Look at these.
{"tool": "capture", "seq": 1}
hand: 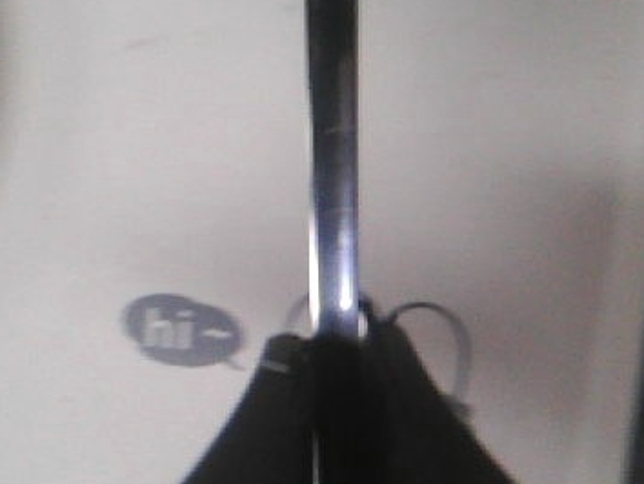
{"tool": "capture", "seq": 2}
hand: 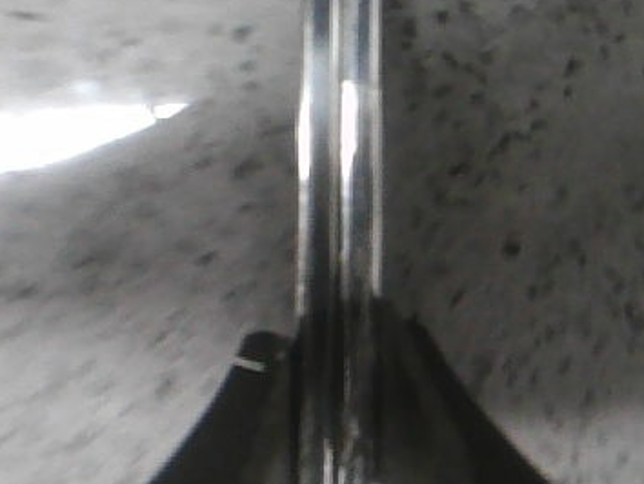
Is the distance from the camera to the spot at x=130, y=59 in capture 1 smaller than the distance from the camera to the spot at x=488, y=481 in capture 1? Nope
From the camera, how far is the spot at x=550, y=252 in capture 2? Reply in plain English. The camera sees the spot at x=550, y=252 in capture 2 at a depth of 0.128 m.
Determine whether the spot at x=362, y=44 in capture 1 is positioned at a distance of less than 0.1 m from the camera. Nope
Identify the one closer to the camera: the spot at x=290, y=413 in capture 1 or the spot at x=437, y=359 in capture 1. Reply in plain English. In the depth comparison of the spot at x=290, y=413 in capture 1 and the spot at x=437, y=359 in capture 1, the closer one is the spot at x=290, y=413 in capture 1.
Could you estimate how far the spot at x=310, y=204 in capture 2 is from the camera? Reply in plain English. The camera's distance to the spot at x=310, y=204 in capture 2 comes out to 0.124 m.
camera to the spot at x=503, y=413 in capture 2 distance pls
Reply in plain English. The spot at x=503, y=413 in capture 2 lies at roughly 0.138 m from the camera.
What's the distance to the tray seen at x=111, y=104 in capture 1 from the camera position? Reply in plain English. Seen from the camera, the tray seen at x=111, y=104 in capture 1 lies at a depth of 0.236 m.
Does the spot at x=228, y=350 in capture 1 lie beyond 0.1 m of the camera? Yep
